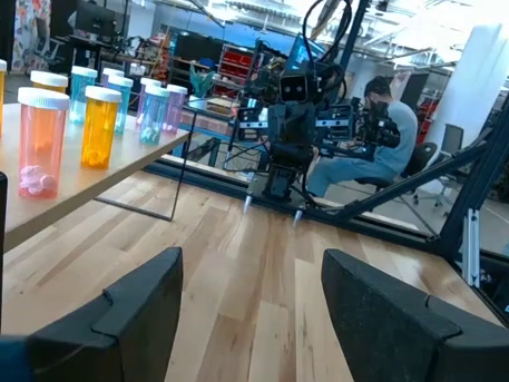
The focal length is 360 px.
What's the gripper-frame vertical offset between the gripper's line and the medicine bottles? up by 2.0cm
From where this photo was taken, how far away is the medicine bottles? 20.4cm
